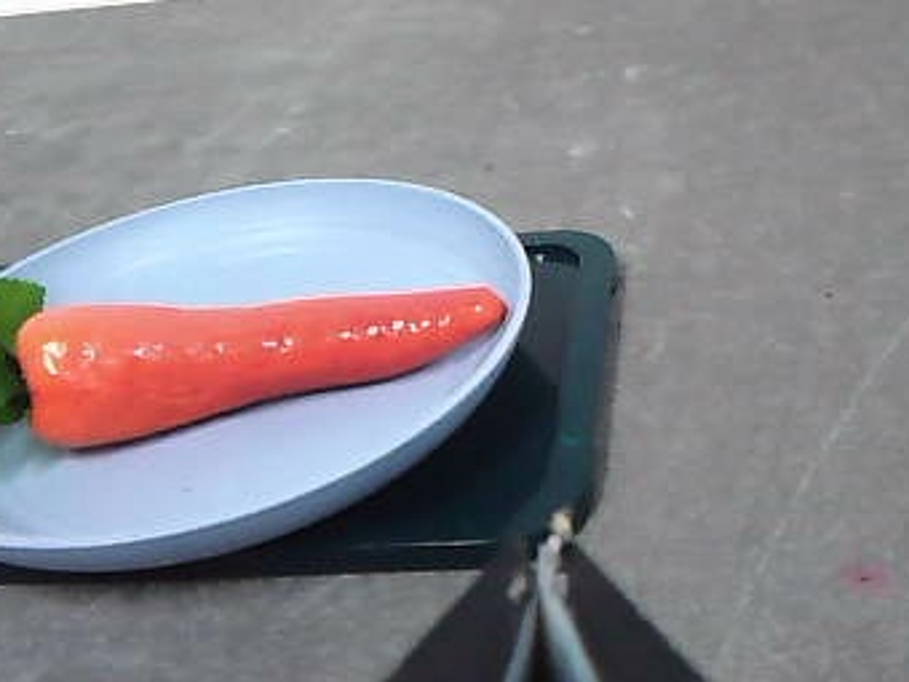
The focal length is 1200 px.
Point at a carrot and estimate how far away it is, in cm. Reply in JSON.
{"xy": [118, 370], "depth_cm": 33.8}
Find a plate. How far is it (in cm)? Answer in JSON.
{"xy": [22, 488], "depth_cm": 34.7}
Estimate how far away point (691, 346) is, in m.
0.374
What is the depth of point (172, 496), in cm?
33.5
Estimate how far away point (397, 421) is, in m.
0.347
